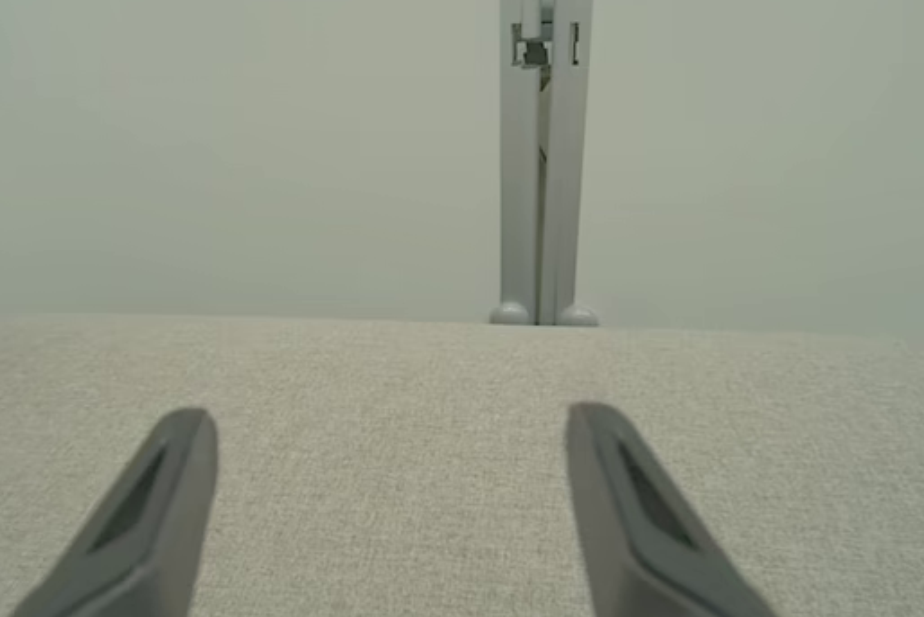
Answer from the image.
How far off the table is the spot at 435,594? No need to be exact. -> 0 inches
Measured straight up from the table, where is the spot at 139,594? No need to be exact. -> 7 inches
